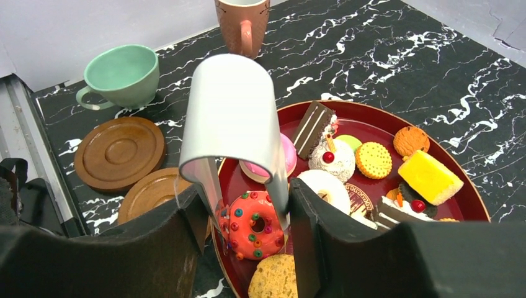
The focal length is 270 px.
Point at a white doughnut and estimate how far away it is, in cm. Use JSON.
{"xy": [324, 183], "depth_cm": 28.9}
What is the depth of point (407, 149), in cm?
34.3
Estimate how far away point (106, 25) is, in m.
0.439
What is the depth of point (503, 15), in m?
0.487
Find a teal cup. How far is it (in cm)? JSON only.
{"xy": [121, 72], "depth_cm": 38.1}
